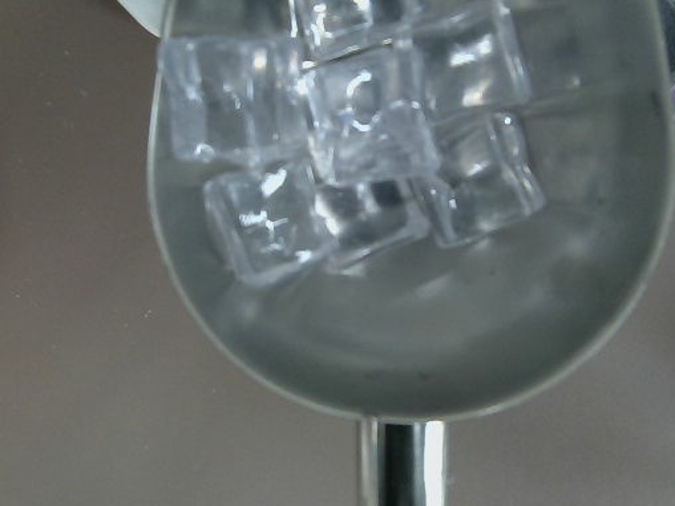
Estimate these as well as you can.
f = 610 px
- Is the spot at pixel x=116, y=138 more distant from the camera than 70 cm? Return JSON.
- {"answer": false}
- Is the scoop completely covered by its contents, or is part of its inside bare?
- Part of its inside is bare, especially towards the handle.
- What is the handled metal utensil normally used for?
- It is normally used for scooping up and moving loose items such as ice.
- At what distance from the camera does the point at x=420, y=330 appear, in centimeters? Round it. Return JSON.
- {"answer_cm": 15}
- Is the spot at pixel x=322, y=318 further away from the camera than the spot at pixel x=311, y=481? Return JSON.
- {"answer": false}
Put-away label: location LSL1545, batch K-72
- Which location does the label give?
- LSL1545
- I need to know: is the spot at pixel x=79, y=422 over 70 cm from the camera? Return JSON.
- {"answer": false}
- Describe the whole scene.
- A grey metal scoop with a shiny handle is seen from above on a plain brownish surface. Several clear, ice-like cubes are grouped together in its upper part. A small part of something white shows at the top left edge.
